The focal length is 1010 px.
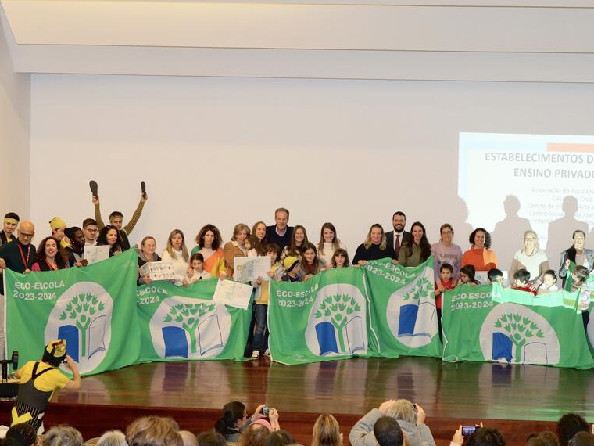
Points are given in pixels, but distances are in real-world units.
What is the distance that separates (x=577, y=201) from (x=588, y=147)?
0.73 metres

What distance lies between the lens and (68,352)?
9.80 m

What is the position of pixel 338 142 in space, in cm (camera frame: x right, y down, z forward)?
(56, -107, 1338)

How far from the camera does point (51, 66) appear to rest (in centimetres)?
1286

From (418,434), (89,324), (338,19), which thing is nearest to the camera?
(418,434)

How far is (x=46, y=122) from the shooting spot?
13.5m

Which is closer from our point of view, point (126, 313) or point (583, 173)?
point (126, 313)

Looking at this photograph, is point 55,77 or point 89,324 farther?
point 55,77

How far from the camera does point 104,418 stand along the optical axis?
28.5 feet

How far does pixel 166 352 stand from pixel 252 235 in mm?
1962

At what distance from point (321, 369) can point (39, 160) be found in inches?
212

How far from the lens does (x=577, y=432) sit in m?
5.74

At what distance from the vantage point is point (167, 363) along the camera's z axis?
10455 mm

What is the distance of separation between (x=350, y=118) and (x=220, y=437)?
873cm

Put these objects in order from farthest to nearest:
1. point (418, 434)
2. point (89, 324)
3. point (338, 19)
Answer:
point (338, 19)
point (89, 324)
point (418, 434)

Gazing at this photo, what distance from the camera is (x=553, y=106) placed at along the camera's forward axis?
13131 millimetres

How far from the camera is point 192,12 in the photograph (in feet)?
40.1

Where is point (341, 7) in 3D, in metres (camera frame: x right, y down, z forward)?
(0.54, -2.58, 12.02)

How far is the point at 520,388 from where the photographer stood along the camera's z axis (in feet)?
31.6

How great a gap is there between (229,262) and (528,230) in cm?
435

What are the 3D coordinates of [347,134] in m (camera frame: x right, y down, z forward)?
(0.67, -1.17, 13.36)

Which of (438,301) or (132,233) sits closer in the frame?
(438,301)

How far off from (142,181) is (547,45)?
5.49 m
